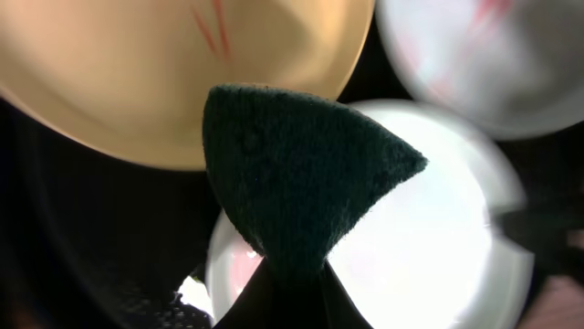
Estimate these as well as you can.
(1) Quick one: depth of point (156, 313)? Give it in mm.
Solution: Somewhere near 166 millimetres.
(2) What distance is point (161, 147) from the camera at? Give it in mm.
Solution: Somewhere near 152 millimetres.
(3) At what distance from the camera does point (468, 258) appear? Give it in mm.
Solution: Roughly 195 millimetres from the viewpoint.
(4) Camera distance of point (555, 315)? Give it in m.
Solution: Close to 0.227 metres.
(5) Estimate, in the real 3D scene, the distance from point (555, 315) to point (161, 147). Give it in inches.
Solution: Approximately 12.1 inches.
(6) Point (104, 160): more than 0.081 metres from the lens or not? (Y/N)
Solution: Y
